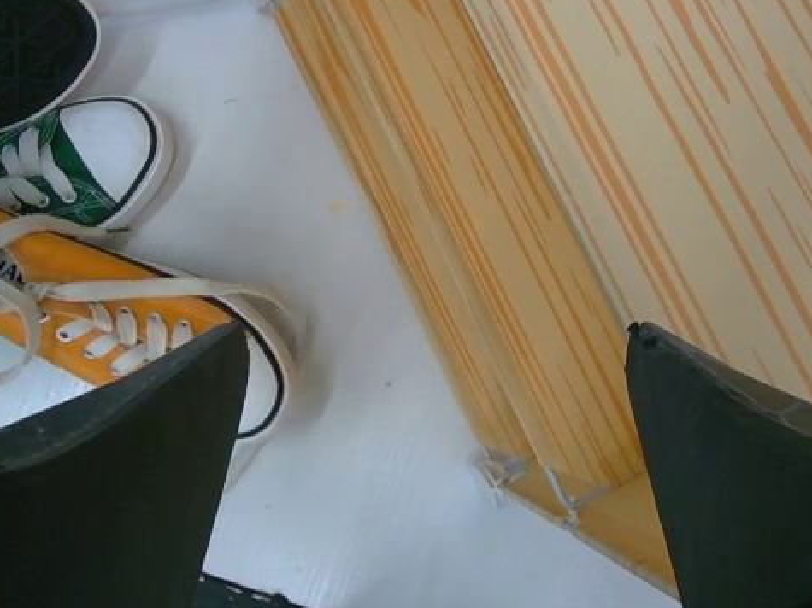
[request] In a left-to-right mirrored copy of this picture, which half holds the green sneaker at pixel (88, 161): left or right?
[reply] right
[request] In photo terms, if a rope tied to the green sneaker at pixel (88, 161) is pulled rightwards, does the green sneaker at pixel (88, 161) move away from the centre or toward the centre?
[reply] toward the centre
